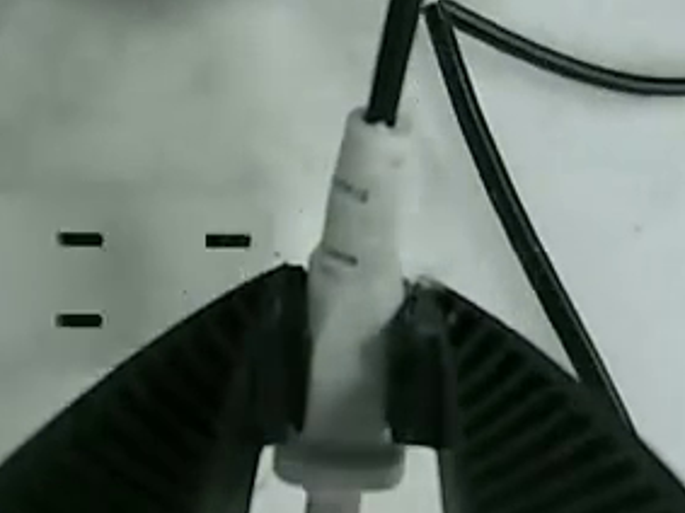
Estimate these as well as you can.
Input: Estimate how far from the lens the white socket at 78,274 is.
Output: 18.2 cm
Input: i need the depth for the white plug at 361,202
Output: 12.2 cm
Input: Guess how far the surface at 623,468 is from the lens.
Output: 10.1 cm
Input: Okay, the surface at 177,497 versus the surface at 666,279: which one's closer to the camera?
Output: the surface at 177,497
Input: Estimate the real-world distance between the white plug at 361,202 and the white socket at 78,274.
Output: 7.6 cm
